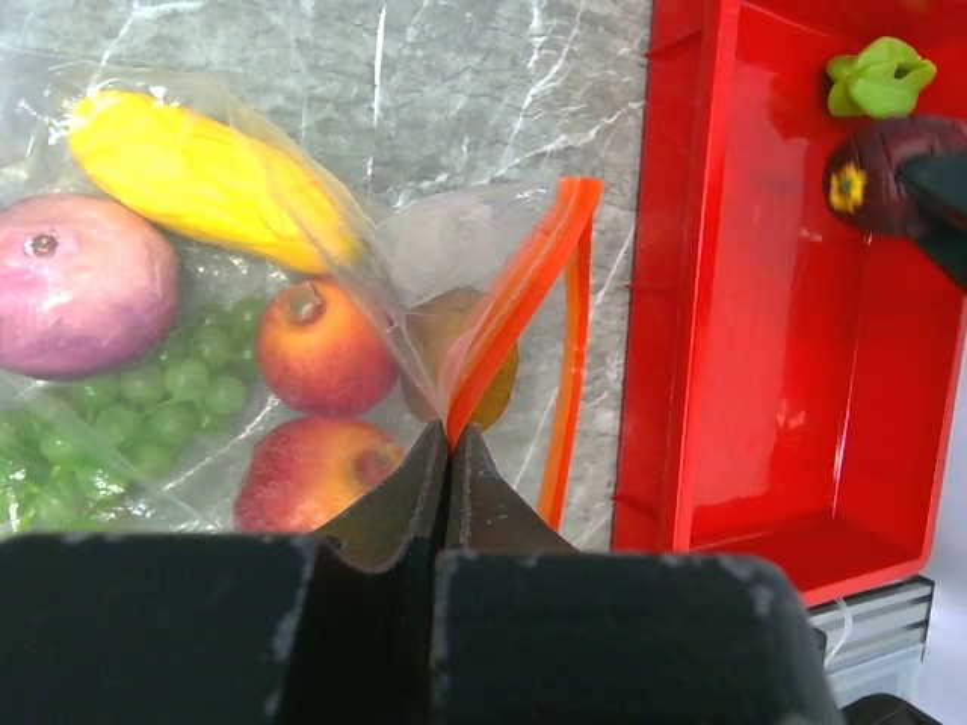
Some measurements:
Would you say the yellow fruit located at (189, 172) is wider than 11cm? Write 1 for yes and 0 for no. 0
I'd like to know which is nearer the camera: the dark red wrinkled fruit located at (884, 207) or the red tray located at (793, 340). the dark red wrinkled fruit
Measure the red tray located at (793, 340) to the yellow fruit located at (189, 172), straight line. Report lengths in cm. approximately 44.8cm
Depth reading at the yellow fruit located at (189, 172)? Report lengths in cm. approximately 23.3cm
